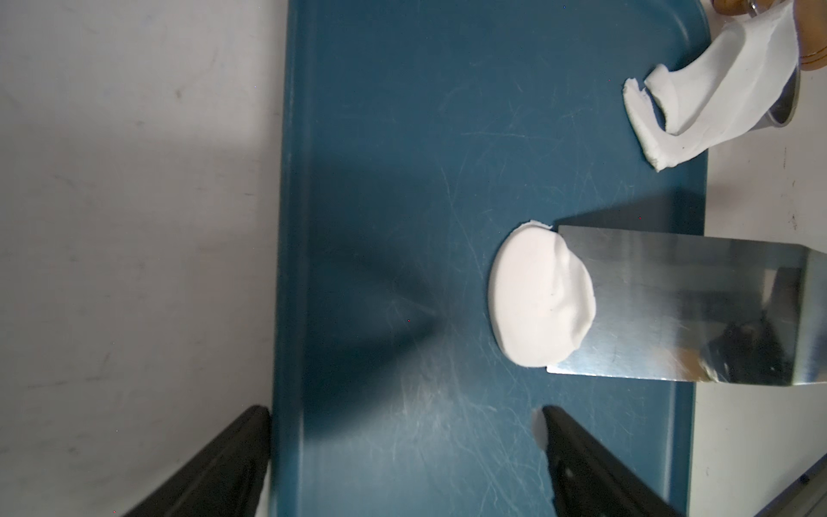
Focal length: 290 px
Q: Does the dough located at x=541, y=291 come after or before the image centre in a right-to-left scan?
A: before
Q: Suppose the robot wants the dough located at x=541, y=291 dead centre in its view. Should it rotate the camera left or right?
A: right
